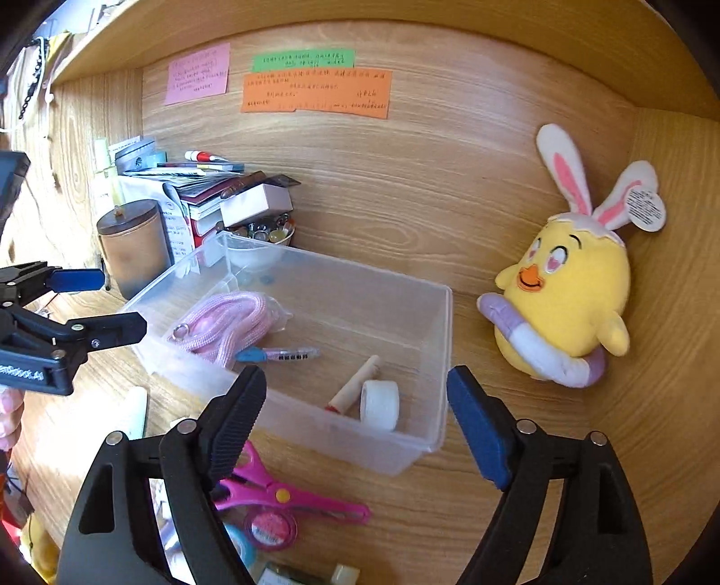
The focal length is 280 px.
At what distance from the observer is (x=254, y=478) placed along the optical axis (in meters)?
0.143

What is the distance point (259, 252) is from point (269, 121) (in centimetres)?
19.3

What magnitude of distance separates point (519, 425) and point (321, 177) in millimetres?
352

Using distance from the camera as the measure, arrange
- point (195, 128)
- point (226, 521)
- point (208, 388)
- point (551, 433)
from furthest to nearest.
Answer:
1. point (195, 128)
2. point (551, 433)
3. point (208, 388)
4. point (226, 521)

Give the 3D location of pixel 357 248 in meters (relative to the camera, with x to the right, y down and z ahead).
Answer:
(0.005, -0.071, 0.385)

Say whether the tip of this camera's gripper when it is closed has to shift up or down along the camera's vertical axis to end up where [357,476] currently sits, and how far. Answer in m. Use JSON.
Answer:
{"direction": "down", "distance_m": 0.095}

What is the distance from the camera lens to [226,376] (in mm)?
152

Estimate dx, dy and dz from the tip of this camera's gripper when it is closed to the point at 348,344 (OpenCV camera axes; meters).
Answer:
(-0.007, 0.010, 0.153)

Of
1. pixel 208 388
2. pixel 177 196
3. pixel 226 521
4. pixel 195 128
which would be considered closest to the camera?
pixel 226 521

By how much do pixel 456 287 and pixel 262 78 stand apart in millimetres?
402

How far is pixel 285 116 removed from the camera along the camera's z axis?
304 millimetres

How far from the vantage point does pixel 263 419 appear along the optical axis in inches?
7.07

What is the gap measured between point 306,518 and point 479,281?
347 millimetres

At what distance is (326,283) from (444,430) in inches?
7.43

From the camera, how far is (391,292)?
26.9cm

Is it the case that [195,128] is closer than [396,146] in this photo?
No

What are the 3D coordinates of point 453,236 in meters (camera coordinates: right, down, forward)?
(0.128, -0.081, 0.339)

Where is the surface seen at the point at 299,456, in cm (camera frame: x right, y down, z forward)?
(-4.2, 12.0, 18.6)

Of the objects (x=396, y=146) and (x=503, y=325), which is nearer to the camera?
(x=503, y=325)

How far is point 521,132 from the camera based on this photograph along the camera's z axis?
23.6 centimetres

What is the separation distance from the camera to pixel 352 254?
1.287 ft

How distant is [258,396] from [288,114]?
0.349 m

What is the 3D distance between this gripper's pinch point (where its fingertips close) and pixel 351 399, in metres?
0.101

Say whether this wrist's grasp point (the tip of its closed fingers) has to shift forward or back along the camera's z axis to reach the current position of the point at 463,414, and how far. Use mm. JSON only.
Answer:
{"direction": "back", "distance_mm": 38}

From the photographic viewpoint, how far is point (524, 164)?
256 millimetres

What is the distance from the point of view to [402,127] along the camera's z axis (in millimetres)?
279
